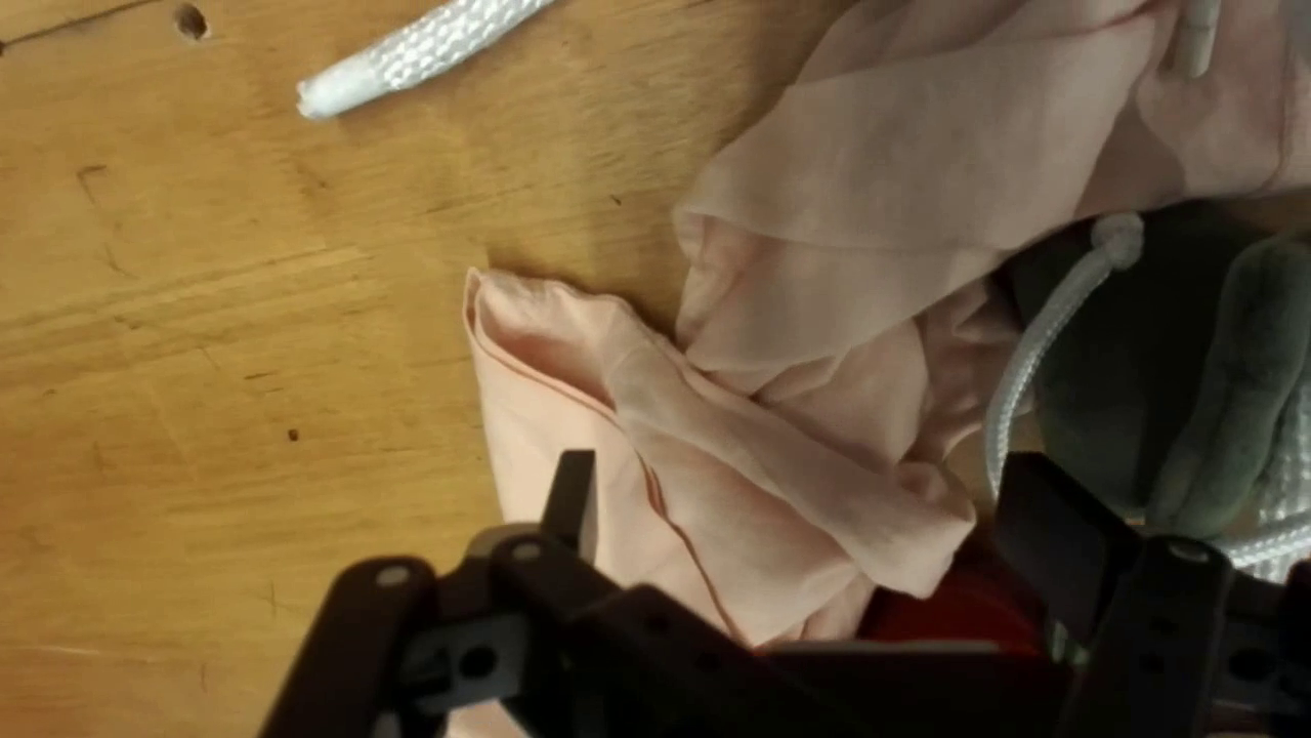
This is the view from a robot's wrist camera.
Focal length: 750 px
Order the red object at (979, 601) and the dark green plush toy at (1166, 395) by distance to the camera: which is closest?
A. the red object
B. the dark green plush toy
B. the dark green plush toy
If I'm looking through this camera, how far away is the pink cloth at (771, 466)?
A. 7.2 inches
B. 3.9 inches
A. 7.2 inches
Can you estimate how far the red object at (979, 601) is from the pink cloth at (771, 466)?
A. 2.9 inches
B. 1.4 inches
A. 2.9 inches
